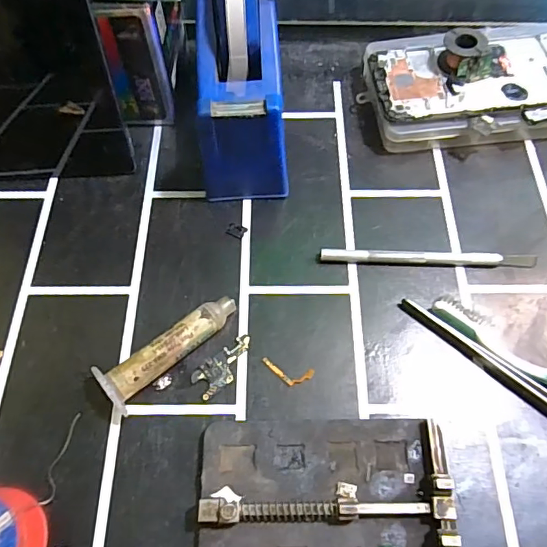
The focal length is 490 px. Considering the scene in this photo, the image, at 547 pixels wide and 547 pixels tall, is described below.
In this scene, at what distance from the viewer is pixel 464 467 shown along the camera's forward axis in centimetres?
26.8

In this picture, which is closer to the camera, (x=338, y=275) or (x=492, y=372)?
(x=492, y=372)

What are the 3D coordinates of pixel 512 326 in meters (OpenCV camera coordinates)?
(0.148, 0.033, 0.301)

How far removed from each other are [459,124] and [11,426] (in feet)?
1.141

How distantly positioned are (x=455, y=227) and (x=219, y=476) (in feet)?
0.727

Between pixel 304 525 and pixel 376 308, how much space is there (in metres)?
0.131

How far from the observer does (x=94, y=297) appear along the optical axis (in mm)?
307

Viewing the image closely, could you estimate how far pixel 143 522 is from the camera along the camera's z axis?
0.254m

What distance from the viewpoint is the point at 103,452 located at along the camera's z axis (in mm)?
268

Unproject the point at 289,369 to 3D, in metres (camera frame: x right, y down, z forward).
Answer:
(0.009, 0.057, 0.289)

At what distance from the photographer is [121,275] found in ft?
1.037

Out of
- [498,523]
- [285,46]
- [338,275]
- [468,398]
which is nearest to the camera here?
[498,523]

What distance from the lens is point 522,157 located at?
0.365 metres

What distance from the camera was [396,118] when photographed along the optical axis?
0.345m

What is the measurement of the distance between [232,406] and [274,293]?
0.076 meters

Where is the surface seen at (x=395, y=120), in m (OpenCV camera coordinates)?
(0.086, -0.108, 0.345)

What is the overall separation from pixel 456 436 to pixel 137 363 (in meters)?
0.183

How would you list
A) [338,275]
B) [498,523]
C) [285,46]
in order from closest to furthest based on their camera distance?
[498,523] → [338,275] → [285,46]

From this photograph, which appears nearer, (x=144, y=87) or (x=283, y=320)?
(x=283, y=320)

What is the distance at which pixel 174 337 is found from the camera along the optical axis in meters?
0.280

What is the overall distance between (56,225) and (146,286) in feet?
0.269

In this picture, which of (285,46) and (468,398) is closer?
(468,398)

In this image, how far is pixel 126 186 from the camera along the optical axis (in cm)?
35.2
